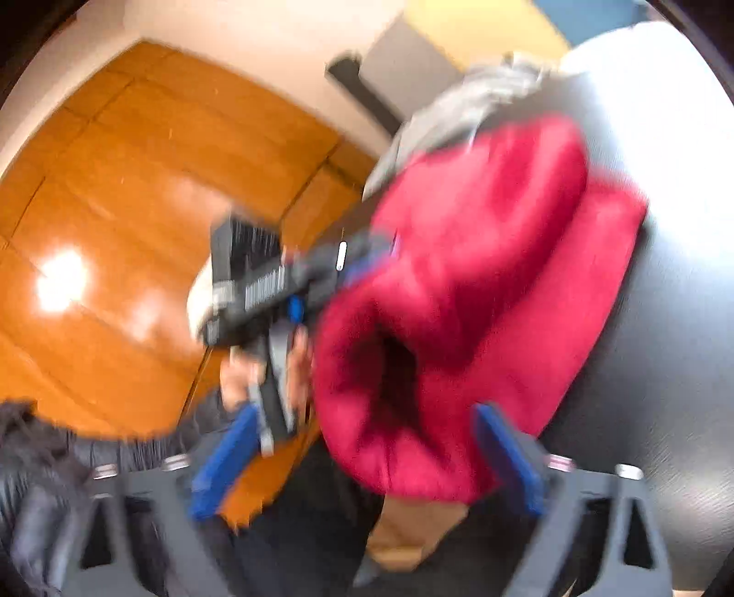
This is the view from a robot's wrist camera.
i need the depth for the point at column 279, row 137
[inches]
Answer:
approximately 48.6in
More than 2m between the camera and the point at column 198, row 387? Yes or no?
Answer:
no
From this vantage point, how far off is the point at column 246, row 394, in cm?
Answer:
approximately 21.4cm
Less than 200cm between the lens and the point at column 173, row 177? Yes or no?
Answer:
yes
